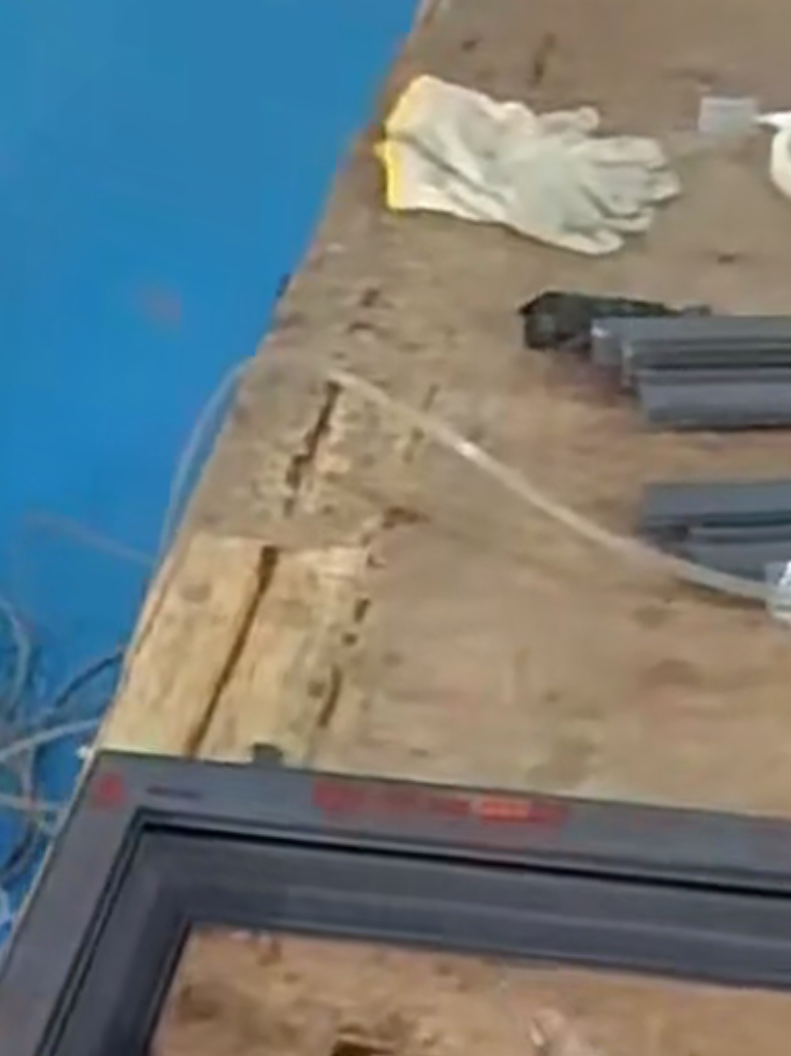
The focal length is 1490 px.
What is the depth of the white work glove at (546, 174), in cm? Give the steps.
Endpoints: (382, 124), (678, 192)
True span ≈ 21.8 cm
Span in the image = √((678 - 382)² + (192 - 124)²) = 304 px
Depth = focal length × true span / span in the image = 1490 × 21.8 / 304 = 106.8 cm
